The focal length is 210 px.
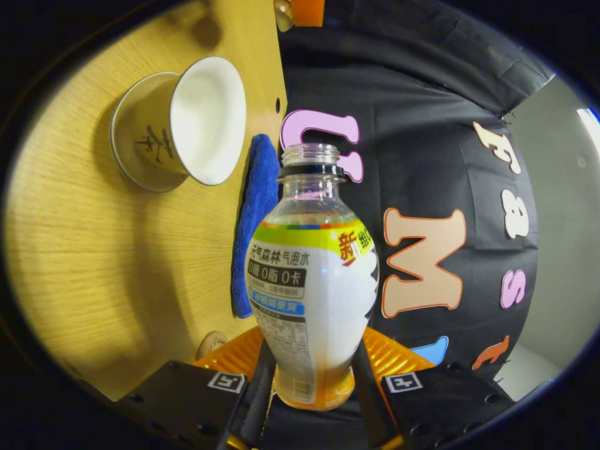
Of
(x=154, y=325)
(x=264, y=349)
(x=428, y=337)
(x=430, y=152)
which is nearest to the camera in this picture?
(x=264, y=349)

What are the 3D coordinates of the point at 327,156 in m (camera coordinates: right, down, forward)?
(0.012, -0.036, 0.091)

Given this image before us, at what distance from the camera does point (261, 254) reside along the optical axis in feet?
0.264

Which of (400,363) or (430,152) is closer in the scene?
(400,363)

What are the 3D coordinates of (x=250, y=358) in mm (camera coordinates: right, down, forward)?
(-27, 77, 85)

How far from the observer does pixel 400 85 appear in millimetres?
614

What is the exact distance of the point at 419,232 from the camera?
1.942ft

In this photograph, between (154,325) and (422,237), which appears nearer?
(154,325)

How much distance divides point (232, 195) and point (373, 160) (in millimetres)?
545

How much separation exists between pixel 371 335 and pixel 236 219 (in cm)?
30.8

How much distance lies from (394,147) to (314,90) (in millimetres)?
415

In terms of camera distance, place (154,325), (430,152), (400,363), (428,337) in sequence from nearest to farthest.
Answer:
(400,363)
(154,325)
(428,337)
(430,152)

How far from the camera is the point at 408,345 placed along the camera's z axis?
52.4 centimetres

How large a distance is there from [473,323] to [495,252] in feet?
1.102

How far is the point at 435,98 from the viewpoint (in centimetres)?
62.6

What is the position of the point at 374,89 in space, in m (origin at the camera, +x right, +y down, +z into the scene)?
(0.289, -0.643, 0.653)

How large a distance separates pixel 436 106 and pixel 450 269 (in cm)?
81.4

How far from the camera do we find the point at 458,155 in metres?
0.640

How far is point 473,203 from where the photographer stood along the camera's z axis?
23.39 inches

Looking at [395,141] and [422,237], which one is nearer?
[422,237]

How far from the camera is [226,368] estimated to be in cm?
7.5

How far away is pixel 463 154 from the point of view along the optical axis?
63.8 cm

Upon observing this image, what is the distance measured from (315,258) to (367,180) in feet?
2.155
